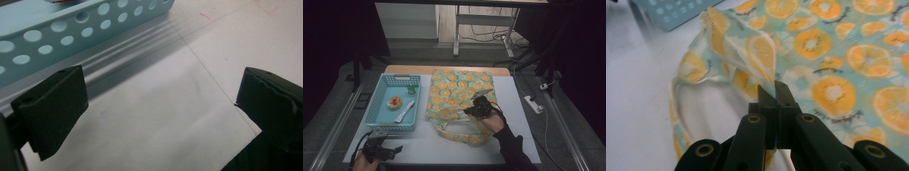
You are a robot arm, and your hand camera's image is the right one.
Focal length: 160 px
the orange-slice-patterned fabric bag at (827, 67) further than 30 centimeters from cam no
Would you say the point at (637, 67) sits under 10 centimeters away from the camera? no
Say the depth of the point at (771, 35). Answer in centimetres. 22.3 centimeters
What is the Euclidean distance between the orange-slice-patterned fabric bag at (827, 67) and the point at (682, 99) (centimetres)? 18.7 centimeters
How far away does the point at (880, 85) sit from the point where this was shot (centimetres)? 17.1 centimeters
Depth estimate for the point at (682, 99), please. Answer in centimetres. 20.0 centimeters
Q: distance between the point at (648, 49) and the point at (771, 35) (centimetres)? 20.2 centimeters
Quick one: the point at (705, 64) or the point at (648, 49), which is farther out from the camera? the point at (648, 49)
